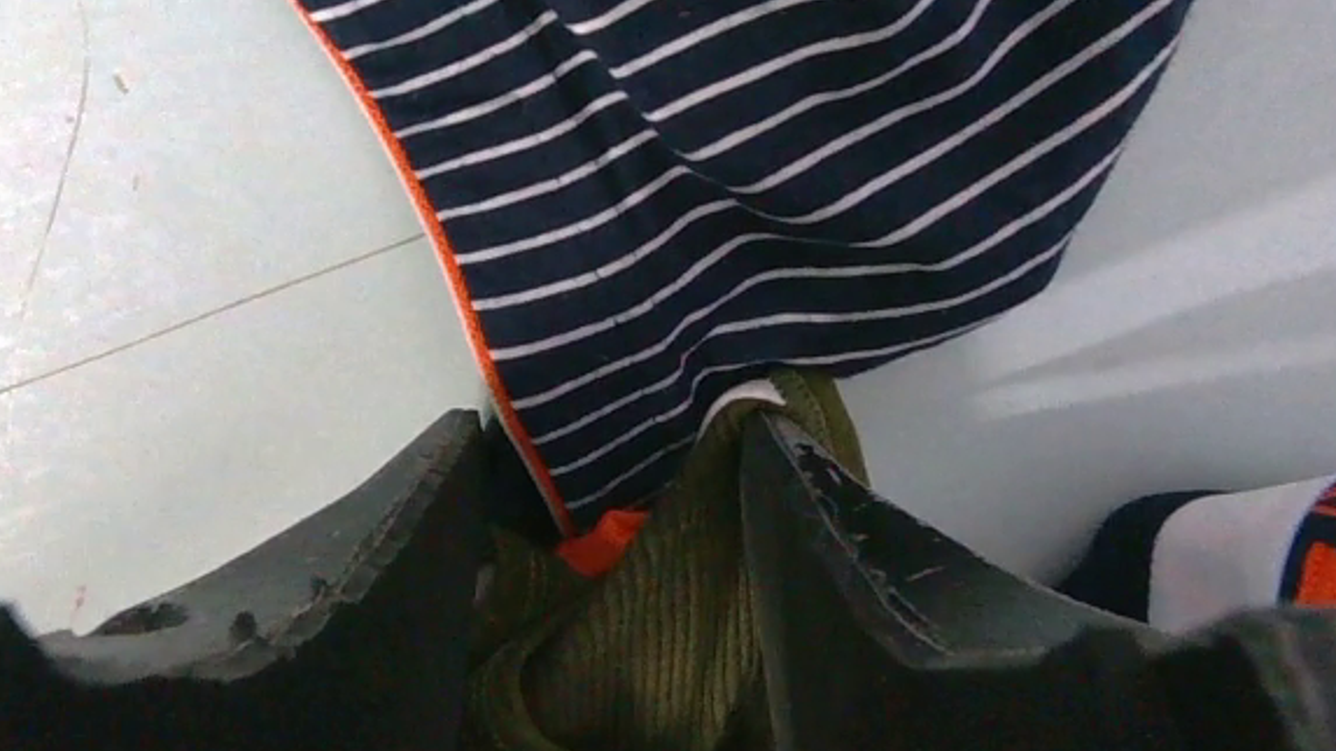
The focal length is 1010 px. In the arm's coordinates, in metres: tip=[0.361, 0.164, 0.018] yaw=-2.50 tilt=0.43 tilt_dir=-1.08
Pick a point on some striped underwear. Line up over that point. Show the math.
Striped underwear: at (747, 1)
Going straight down, the gripper lands at: (611, 429)
Offset right in the picture ≈ 0.014 m
Offset up in the picture ≈ 0.063 m
Picture right, in the arm's axes = (cos(yaw), sin(yaw)) = (cos(-2.50), sin(-2.50)) = (-0.801, -0.598)
Picture up, in the arm's axes = (-sin(yaw), cos(yaw)) = (0.598, -0.801)
Move = offset right * picture right + offset up * picture up = 0.014 * (-0.801, -0.598) + 0.063 * (0.598, -0.801) = (0.026, -0.059) m
Target = tip + move = (0.361, 0.164) + (0.026, -0.059) = (0.387, 0.105) m
Length of the move = sqrt(0.026^2 + (-0.059)^2) = 0.064 m
Lined up before the move (within 0.02 m)? 0.064 >= 0.02, so no
